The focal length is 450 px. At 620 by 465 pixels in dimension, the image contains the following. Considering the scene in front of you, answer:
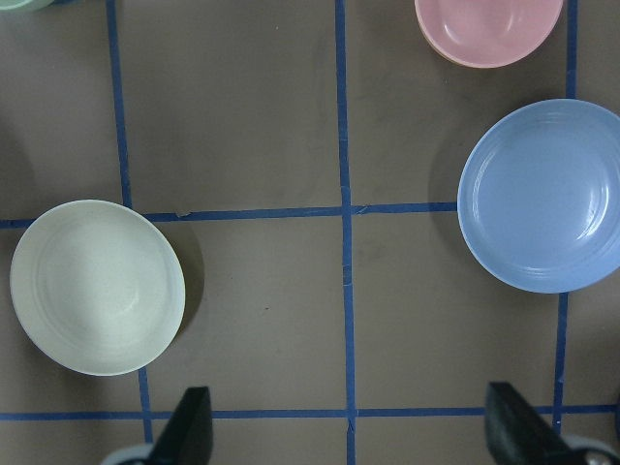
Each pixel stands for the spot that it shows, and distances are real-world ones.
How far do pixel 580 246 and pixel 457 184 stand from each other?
0.147 m

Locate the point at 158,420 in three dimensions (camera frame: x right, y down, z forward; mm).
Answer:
(-185, 227, 543)

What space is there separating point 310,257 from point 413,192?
134 mm

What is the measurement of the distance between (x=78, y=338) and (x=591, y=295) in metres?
0.583

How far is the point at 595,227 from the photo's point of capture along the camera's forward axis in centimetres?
48.0

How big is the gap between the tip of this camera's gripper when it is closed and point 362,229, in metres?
0.347

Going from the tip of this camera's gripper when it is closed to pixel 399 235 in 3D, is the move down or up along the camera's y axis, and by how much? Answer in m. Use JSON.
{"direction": "up", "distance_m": 0.054}

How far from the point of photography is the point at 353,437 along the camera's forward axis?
0.534 meters

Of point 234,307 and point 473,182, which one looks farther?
point 234,307

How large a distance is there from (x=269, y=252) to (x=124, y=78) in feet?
0.807

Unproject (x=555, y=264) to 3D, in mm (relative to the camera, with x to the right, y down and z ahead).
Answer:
(262, 35, 485)

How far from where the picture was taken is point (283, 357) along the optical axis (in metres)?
0.524

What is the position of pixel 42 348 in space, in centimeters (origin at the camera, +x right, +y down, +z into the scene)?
(-30.5, 13.1, 50.7)

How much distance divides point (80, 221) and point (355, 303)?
0.319 m

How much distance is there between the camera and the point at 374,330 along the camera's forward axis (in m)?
0.514

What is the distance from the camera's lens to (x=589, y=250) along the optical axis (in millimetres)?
480

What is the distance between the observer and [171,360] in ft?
1.741

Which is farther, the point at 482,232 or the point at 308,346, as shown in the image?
the point at 308,346

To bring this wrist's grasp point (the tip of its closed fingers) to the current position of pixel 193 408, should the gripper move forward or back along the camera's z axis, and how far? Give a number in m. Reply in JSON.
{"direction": "back", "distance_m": 0.031}

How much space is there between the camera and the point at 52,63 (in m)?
0.490

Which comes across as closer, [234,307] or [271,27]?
[271,27]

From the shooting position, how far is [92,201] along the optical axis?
0.479 m

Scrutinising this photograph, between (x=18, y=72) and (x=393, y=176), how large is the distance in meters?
0.428

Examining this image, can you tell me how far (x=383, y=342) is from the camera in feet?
1.691

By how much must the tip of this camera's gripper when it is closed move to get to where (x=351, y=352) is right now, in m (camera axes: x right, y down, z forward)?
(0.033, 0.080, 0.359)
